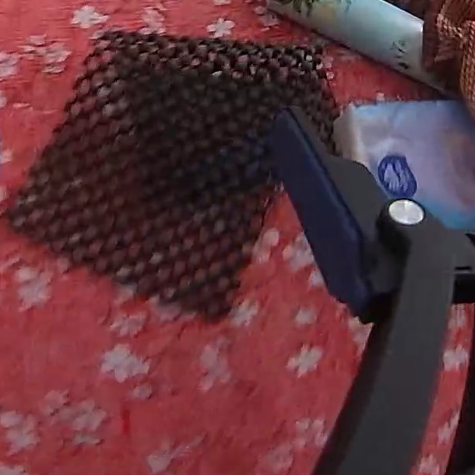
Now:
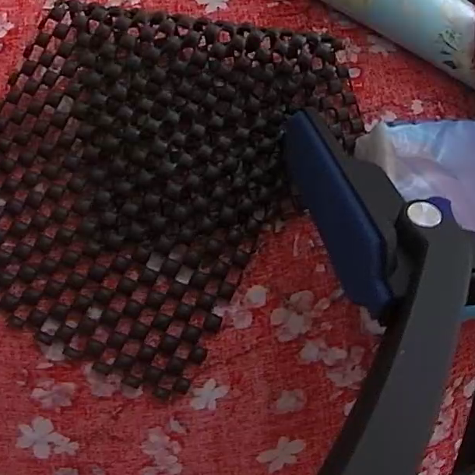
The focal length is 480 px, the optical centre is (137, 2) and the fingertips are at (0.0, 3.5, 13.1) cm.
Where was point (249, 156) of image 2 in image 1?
[257, 138]
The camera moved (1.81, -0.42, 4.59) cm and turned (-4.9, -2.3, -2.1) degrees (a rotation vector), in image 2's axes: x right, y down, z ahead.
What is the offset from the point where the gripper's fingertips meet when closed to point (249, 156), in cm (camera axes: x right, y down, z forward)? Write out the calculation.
In image 1: (257, 138)
Lens distortion: significant, but it mostly cancels in the depth
Without the rotation = (257, 138) rotated by (4.9, 2.3, 2.1) degrees = (271, 100)
Parallax in y = 100 - 156 = -56 px
Pixels from centre = 100 - 2 = 98 px
Depth = (focal length * move down - pixels from centre * move ahead) / parallax = (480 * (-0.42) - 98 * 4.59) / (-56) = (-201.6 - 449.82) / (-56) = -651.42 / (-56) = 11.6 cm
Right of the camera: about 2.9 cm
Down from the camera: about 3.9 cm
From the fingertips = (right, down, depth) - fingertips = (2.9, 3.9, 11.6) - (0.0, 3.5, 13.1) = (2.9, 0.4, -1.5) cm
Between the fingers? maybe
